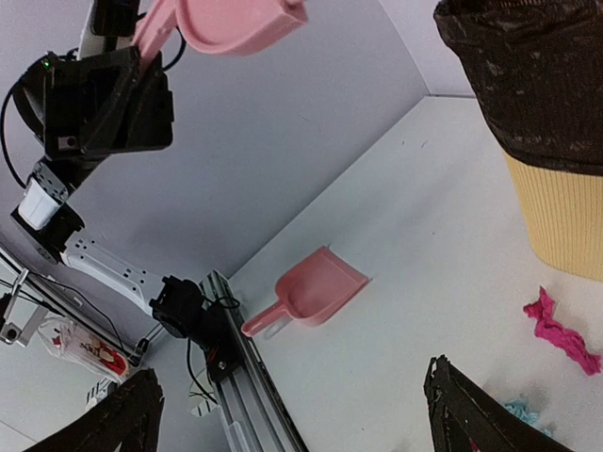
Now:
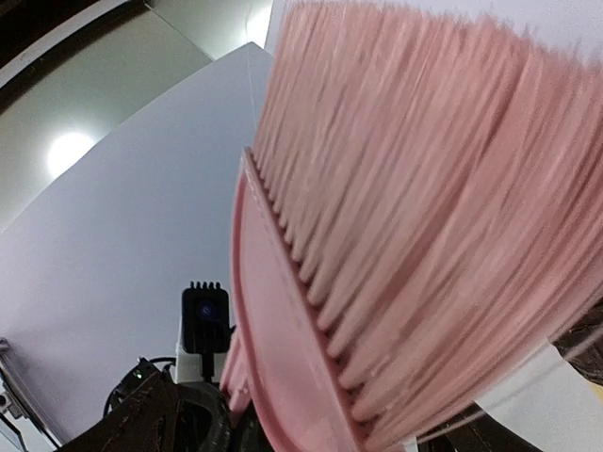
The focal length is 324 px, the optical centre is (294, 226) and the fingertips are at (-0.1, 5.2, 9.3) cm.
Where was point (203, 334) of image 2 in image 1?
[113, 17]
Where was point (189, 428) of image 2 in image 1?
[90, 99]
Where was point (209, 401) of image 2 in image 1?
[119, 55]
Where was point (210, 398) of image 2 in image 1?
[121, 52]
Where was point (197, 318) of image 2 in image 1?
[110, 2]
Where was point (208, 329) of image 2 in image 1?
[119, 12]
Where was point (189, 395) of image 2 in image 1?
[95, 62]
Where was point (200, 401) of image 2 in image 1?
[107, 62]
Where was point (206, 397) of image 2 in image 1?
[116, 54]
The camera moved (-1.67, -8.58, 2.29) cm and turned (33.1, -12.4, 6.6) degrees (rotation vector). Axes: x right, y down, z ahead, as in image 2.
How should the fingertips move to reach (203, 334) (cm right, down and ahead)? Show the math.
In image 1: (113, 17)
Lens distortion: too large to triangulate
Estimated depth ≈ 22.5 cm
Right of the camera ≈ -6.7 cm
Down from the camera ≈ 8.0 cm
Offset = (right, down, depth) - fingertips = (-6.7, 8.0, 22.5) - (-0.1, 5.2, 9.3) = (-6.6, 2.8, 13.2) cm
Would the fingertips close on that exact spot? no
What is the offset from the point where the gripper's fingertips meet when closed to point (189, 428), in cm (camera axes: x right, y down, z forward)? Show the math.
In image 1: (90, 99)
Lens distortion: too large to triangulate
Estimated depth ≈ 16.6 cm
Right of the camera ≈ -6.5 cm
Down from the camera ≈ 12.5 cm
Offset = (right, down, depth) - fingertips = (-6.5, 12.5, 16.6) - (-0.1, 5.2, 9.3) = (-6.4, 7.3, 7.3) cm
Would the fingertips close on that exact spot? no
